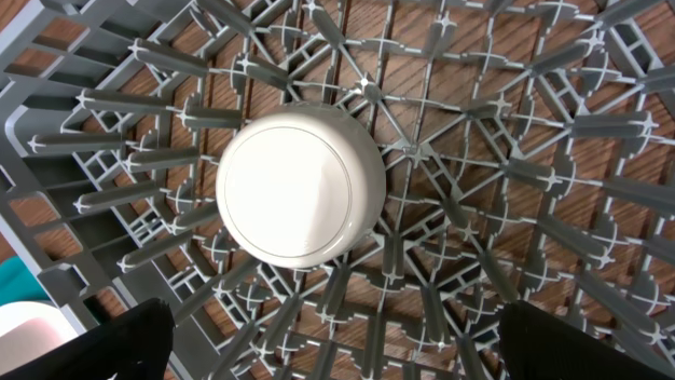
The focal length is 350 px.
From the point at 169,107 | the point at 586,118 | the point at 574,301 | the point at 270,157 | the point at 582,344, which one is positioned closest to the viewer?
the point at 582,344

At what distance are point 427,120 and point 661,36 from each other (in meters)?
0.167

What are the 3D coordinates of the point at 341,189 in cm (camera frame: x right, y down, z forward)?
(0.2, 0.0, 21.3)

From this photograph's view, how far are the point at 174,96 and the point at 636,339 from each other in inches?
16.99

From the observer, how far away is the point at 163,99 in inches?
12.25

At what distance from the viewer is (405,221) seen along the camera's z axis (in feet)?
0.967

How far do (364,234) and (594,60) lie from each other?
20.5cm

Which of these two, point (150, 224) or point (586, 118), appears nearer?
point (586, 118)

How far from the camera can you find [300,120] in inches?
8.37

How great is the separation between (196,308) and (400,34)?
292 millimetres

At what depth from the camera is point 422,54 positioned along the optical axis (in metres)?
0.269

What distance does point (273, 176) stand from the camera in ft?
0.708

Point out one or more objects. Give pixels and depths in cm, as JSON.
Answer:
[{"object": "white bowl", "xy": [301, 191], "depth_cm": 21.6}]

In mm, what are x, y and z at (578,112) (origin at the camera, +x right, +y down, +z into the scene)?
(178, -57, 258)

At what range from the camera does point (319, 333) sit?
32.6 centimetres

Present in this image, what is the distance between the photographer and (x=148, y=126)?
327mm

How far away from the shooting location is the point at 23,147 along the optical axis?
11.67 inches
